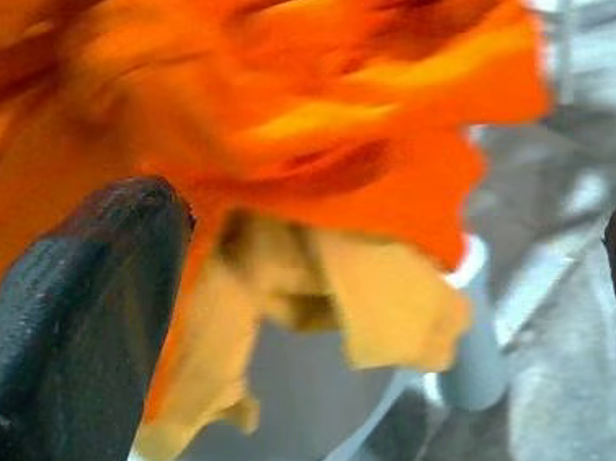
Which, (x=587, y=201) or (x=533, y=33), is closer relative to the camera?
(x=533, y=33)

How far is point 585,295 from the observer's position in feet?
2.808

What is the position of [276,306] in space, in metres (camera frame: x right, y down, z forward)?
(-0.011, 0.028, 0.245)

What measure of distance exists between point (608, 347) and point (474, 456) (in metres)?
0.223

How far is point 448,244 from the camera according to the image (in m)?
0.253

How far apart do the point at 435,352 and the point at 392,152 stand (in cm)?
8.1

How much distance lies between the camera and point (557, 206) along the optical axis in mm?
941

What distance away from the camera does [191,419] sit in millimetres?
231

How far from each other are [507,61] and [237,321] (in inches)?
5.37

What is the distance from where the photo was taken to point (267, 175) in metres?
0.208

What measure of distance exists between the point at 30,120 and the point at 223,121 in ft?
0.220

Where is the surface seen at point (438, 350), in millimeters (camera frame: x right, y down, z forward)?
(51, 46, 252)

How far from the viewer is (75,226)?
7.8 centimetres

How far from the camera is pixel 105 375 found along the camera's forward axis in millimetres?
75

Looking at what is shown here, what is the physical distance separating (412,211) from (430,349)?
5.5 cm

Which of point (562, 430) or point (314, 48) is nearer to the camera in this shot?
point (314, 48)

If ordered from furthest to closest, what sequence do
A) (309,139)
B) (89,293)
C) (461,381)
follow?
(461,381) > (309,139) > (89,293)

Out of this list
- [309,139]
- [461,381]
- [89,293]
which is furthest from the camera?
[461,381]

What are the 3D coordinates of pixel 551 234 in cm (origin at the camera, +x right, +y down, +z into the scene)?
(34.9, 0.6, 91.7)

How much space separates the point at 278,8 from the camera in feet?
0.673

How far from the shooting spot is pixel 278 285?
0.775 feet

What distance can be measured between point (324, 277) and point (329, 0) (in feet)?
0.308

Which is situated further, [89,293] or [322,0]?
[322,0]
